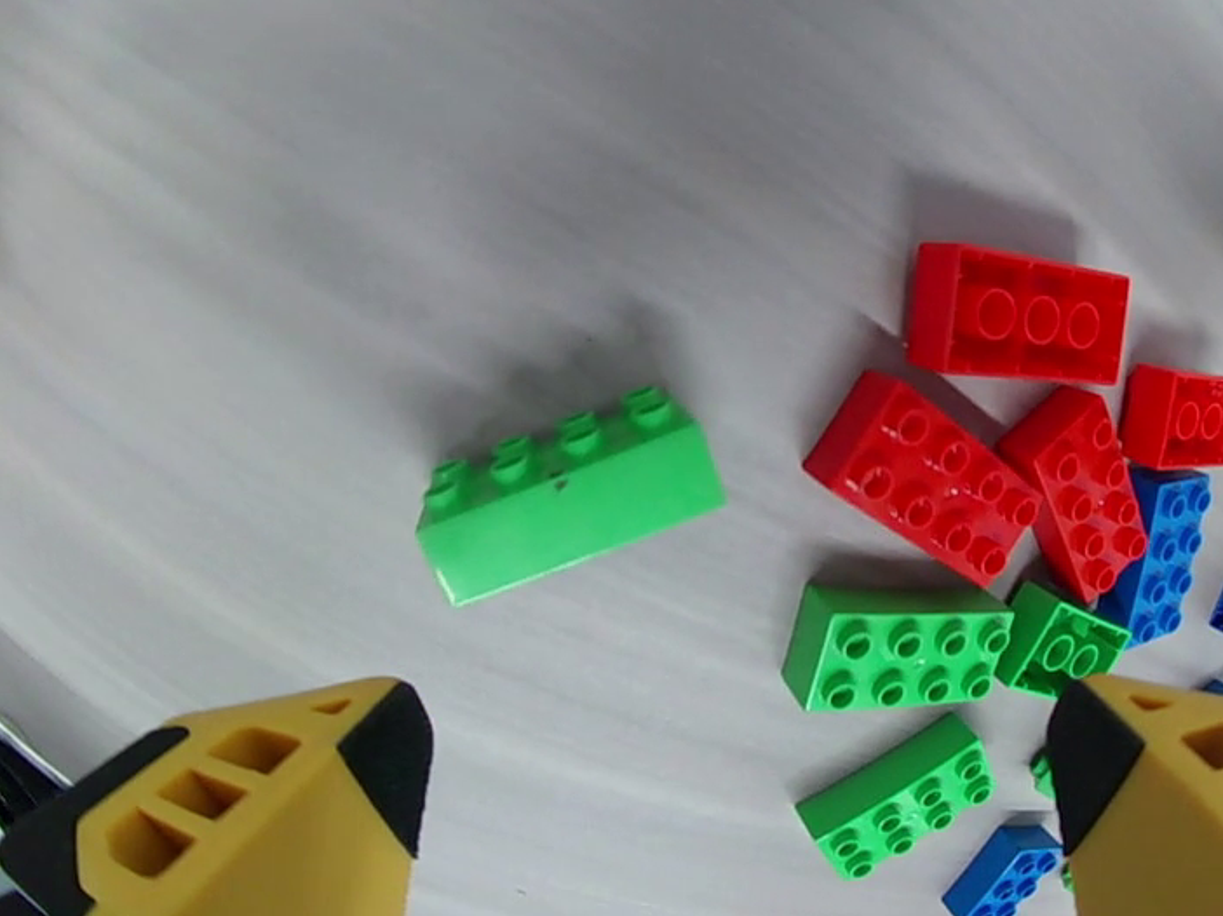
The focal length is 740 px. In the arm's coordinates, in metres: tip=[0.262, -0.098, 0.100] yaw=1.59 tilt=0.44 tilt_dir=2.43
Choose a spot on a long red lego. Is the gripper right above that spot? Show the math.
Long red lego: at (894, 457)
Going straight down, the gripper lands at: (611, 524)
Offset right in the picture ≈ 0.067 m
Offset up in the picture ≈ 0.017 m
Picture right, in the arm's axes = (cos(yaw), sin(yaw)) = (cos(1.59), sin(1.59)) = (-0.019, 1.000)
Picture up, in the arm's axes = (-sin(yaw), cos(yaw)) = (-1.000, -0.019)
Move = offset right * picture right + offset up * picture up = 0.067 * (-0.019, 1.000) + 0.017 * (-1.000, -0.019) = (-0.018, 0.067) m
Target = tip + move = (0.262, -0.098) + (-0.018, 0.067) = (0.244, -0.031) m
Length of the move = sqrt((-0.018)^2 + 0.067^2) = 0.069 m
Lined up (within 0.02 m)? 0.069 >= 0.02, so no
